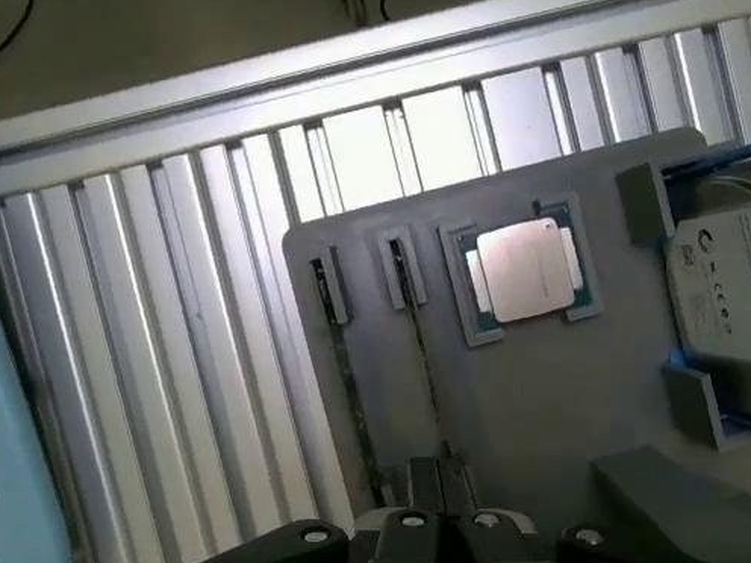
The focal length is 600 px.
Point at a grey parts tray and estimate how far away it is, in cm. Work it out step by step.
Location: (538, 395)
Edge pixels: (329, 413), (675, 334)
Span in the image = sqrt((675 - 329)**2 + (413 - 334)**2) = 355 px
Real span ~ 16.9 cm
Depth = focal length * real span / span in the image = 600 * 16.9 / 355 = 28.6 cm
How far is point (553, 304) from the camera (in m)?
0.270
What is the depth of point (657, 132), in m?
0.289
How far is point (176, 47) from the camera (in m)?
1.126
